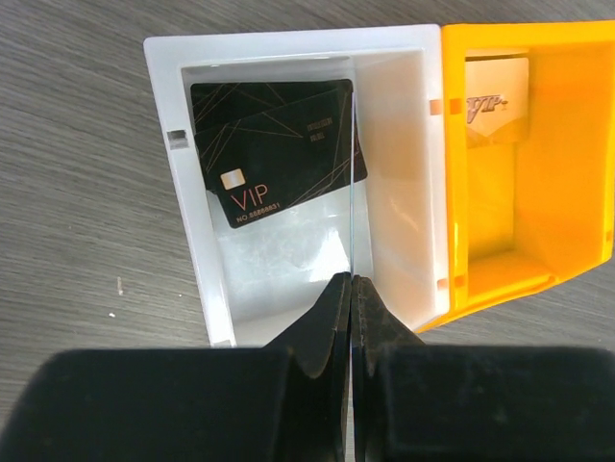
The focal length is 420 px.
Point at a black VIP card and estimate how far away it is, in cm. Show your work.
Pixel: (276, 154)
Endpoints: (268, 84), (289, 207)
Span in the image = sqrt((289 - 268)**2 + (207 - 84)**2) = 125 px
Actual span ~ 6.7 cm
Distance from the camera = focal length * actual span / span in the image = 420 * 6.7 / 125 = 22.5 cm
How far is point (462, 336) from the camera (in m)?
0.338
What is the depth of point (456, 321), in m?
0.331
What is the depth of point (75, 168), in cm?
20.9
